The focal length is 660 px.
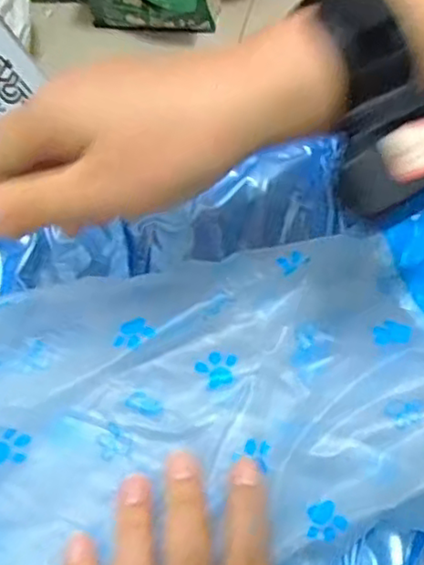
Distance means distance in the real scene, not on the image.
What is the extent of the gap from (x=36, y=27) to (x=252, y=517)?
0.958 meters

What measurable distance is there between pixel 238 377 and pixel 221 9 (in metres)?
0.821

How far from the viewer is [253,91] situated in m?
0.238

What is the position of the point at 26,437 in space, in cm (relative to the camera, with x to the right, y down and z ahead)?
(-8.6, 7.2, 32.1)

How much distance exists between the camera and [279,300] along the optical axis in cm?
35.3

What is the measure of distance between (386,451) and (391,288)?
3.50 inches

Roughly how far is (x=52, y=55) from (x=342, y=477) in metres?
0.899

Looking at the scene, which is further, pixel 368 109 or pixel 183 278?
pixel 183 278

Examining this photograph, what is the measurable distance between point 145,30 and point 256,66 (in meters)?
0.821

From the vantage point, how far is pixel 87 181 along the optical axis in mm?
245

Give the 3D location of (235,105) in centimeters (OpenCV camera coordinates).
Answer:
(0.9, -6.5, 23.7)

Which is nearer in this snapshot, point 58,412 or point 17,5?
point 58,412

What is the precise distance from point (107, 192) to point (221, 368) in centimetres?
12.2

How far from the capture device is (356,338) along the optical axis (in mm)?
338

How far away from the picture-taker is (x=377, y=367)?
32.7cm

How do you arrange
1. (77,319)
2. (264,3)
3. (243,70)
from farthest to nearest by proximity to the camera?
(264,3) > (77,319) > (243,70)

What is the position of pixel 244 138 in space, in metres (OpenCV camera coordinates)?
(0.012, -0.054, 0.244)

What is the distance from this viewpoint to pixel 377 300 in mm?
352

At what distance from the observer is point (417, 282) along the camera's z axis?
35.3cm

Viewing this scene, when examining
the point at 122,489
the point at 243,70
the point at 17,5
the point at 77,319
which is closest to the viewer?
the point at 243,70

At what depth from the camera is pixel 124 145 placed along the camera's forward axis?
0.784 feet

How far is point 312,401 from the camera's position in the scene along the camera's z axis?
32.3 centimetres

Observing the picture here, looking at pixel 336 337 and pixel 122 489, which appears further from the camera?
pixel 336 337
